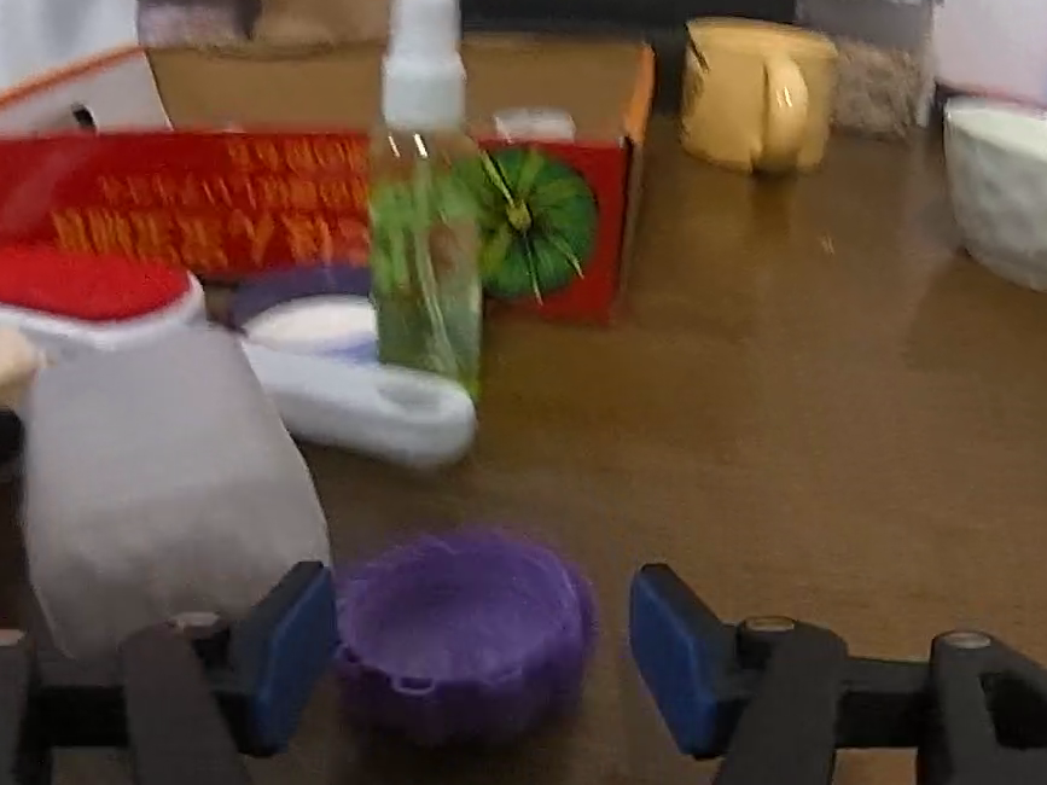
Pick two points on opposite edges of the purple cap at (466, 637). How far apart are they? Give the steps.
Real span ≈ 4.0 cm
Edges: (466, 530), (466, 740)
Span in pixels = 740 - 530 = 210 px
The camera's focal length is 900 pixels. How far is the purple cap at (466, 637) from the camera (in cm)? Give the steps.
Distance from the camera = focal length · real span / span in pixels = 900 · 4.0 / 210 = 17.1 cm
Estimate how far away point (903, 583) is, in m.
0.207
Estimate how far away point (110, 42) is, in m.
0.888
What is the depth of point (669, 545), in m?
0.223
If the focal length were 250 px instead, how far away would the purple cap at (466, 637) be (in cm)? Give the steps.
Distance from the camera = focal length · real span / span in pixels = 250 · 4.0 / 210 = 4.8 cm
